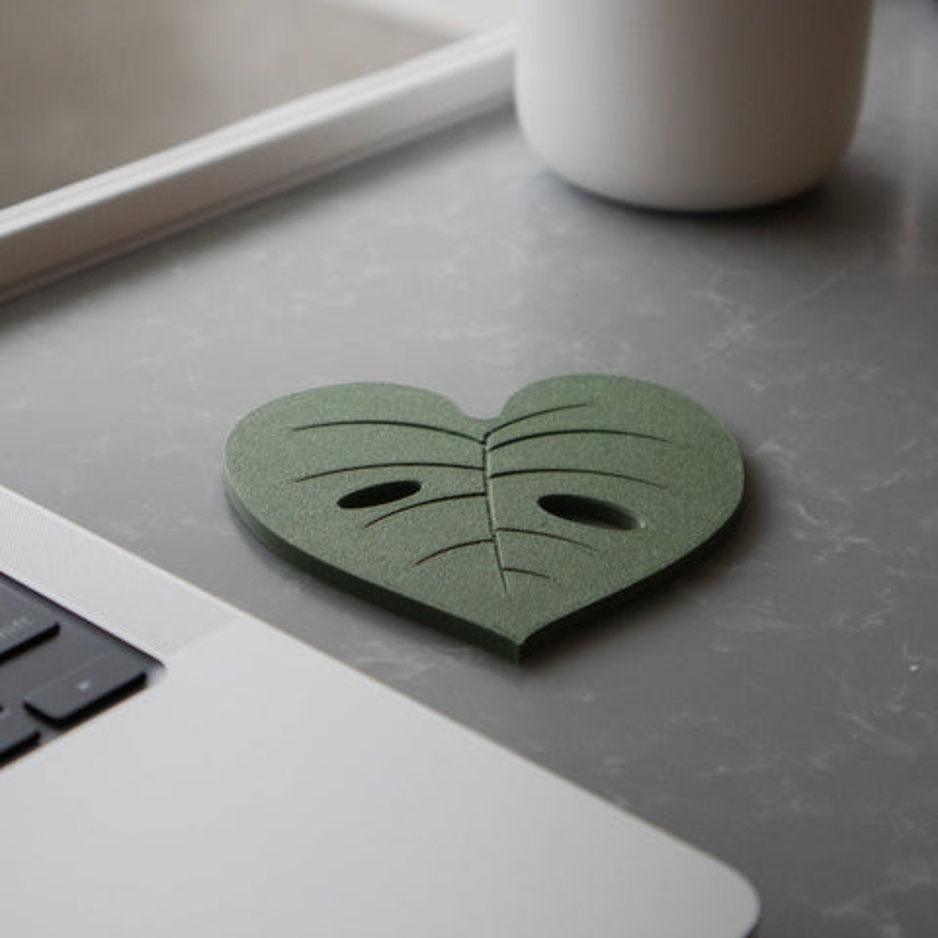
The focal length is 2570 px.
(1) Is the black keyboard key at pixel [86, 688] farther from the camera than the green leaf-shaped coaster at pixel [487, 497]? Answer in JSON.
Solution: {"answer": false}
(2) For this image, determine the depth of the surface at [237, 264]. (in inches) Round it. Answer in JSON.
Solution: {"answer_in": 21}
(3) what depth is the surface at [38, 255] at
(in inches) Round it. Answer in JSON.
Solution: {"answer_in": 20}
(4) The surface at [131, 663] nearer to the lens than the surface at [256, 372]? Answer in JSON.
Solution: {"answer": true}
(5) The green leaf-shaped coaster at pixel [487, 497] from the black keyboard key at pixel [86, 688], distance? (in inches) Round it. Answer in JSON.
Solution: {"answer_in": 4}
